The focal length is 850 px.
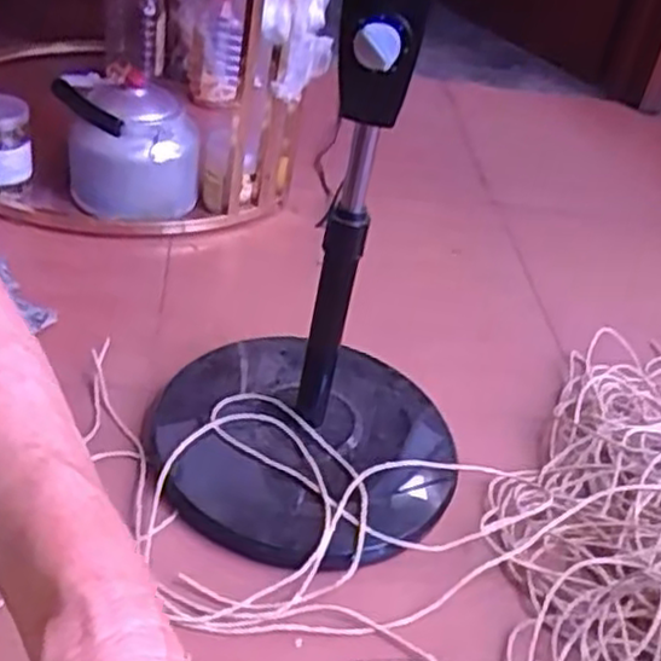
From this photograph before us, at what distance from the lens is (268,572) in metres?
0.876

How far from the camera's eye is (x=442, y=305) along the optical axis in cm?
130.2

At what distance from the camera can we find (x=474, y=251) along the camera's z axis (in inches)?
53.29

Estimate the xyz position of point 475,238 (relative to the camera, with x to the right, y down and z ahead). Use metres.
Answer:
(0.229, -0.146, 1.364)

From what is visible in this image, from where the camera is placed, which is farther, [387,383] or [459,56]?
[459,56]

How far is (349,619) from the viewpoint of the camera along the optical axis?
84.1cm

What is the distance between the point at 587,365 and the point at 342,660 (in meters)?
0.537

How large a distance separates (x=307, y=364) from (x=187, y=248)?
1.003 feet

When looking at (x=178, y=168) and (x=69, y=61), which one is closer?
(x=178, y=168)

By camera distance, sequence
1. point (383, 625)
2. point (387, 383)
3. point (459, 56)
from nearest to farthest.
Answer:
point (383, 625), point (387, 383), point (459, 56)

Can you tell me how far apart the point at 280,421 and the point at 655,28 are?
1319mm

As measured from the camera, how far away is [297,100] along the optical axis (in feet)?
4.154

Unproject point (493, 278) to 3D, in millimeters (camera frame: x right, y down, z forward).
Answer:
(254, -81, 1345)

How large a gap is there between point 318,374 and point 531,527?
34.4 cm

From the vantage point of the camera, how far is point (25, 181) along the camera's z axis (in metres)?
1.266

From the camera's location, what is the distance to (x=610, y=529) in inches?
36.94

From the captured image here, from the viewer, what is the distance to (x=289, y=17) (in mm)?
1125

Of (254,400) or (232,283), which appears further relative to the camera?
(232,283)

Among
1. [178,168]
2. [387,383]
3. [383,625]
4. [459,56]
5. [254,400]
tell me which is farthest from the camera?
[459,56]

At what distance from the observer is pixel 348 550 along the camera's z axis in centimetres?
88.6

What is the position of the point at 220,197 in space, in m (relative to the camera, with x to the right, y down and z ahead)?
(-0.174, -0.209, 1.331)

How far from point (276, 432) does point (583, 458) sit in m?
0.369

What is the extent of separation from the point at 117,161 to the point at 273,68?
0.886ft
